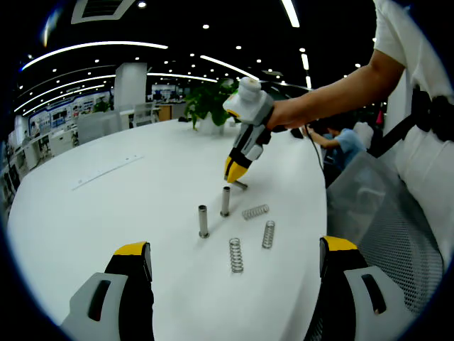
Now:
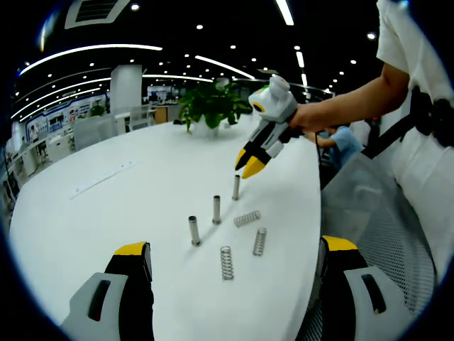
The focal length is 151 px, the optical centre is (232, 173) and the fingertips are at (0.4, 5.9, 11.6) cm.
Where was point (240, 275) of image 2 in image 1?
[249, 269]
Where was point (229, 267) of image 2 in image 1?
[239, 259]
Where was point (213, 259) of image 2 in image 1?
[222, 251]
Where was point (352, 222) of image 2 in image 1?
[354, 222]
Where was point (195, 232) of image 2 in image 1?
[204, 223]
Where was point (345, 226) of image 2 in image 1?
[347, 226]
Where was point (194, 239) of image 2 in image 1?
[201, 231]
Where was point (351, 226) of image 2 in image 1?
[353, 226]
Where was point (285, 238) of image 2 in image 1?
[292, 232]
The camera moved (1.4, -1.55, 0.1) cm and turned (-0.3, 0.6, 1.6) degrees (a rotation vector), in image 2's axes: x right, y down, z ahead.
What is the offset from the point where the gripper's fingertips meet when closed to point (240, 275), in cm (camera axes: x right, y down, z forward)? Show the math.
Match in image 1: (249, 269)
Lens distortion: too large to triangulate
Depth by eye: about 17.8 cm
Right of the camera: about 1.2 cm
Down from the camera: about 14.5 cm
Offset = (right, down, depth) - fingertips = (1.2, 14.5, 17.8) - (0.4, 5.9, 11.6) = (0.8, 8.6, 6.2) cm
Between the fingers? no
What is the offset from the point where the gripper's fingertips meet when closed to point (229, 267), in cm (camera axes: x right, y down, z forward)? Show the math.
Match in image 1: (239, 259)
Lens distortion: too large to triangulate
Depth by eye: about 18.9 cm
Right of the camera: about -0.4 cm
Down from the camera: about 13.7 cm
Offset = (right, down, depth) - fingertips = (-0.4, 13.7, 18.9) - (0.4, 5.9, 11.6) = (-0.8, 7.8, 7.3) cm
Between the fingers? no
